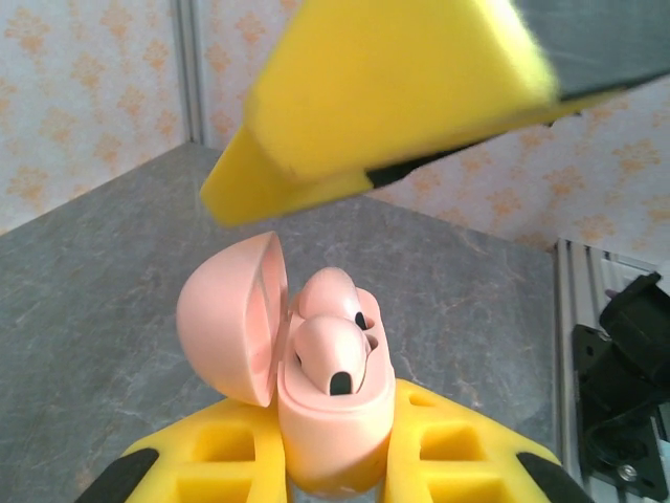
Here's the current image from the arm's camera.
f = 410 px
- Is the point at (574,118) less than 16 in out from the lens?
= no
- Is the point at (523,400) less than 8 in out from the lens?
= no
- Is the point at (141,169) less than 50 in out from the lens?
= yes
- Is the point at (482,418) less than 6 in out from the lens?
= yes
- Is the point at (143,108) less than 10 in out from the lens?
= no
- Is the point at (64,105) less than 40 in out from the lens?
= yes
